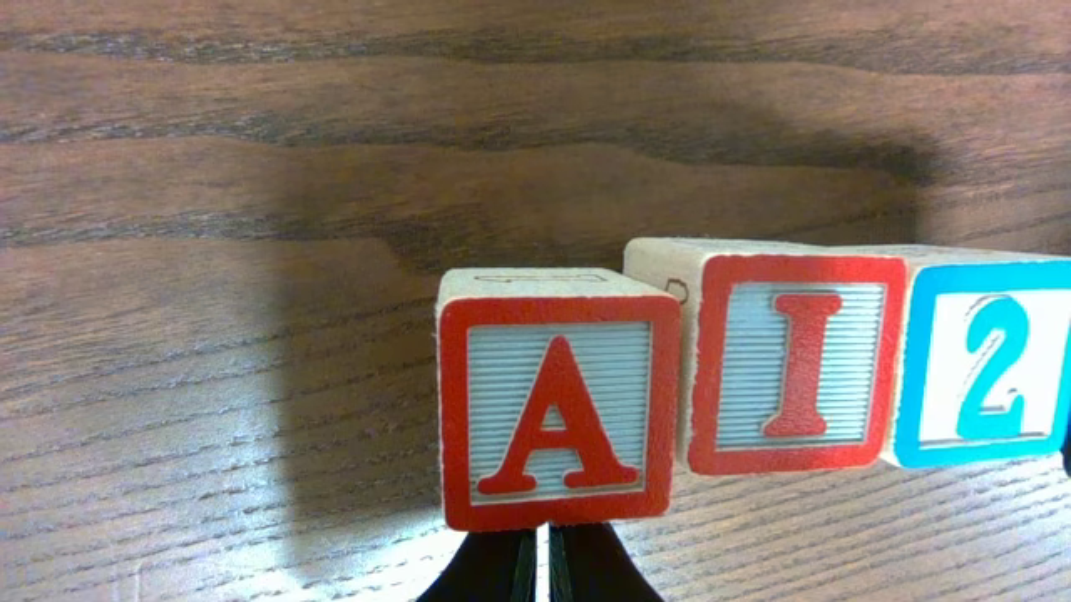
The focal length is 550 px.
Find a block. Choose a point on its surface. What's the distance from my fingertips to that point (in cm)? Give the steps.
Where the fingertips would meet: at (534, 494), depth ~ 9.5 cm
Block: at (559, 336), depth ~ 6.4 cm
Forward = object depth - fingertip depth = 6.4 - 9.5 = -3.1 cm
Right of the fingertips ~ 0.3 cm
Down from the fingertips ~ -3.0 cm
Total distance = sqrt(forward**2 + right**2 + down**2) = sqrt((-3.1)**2 + 0.3**2 + (-3.0)**2) = 4.3 cm
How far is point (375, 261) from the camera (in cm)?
8.9
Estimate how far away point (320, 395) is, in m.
0.091
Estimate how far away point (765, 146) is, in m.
0.097
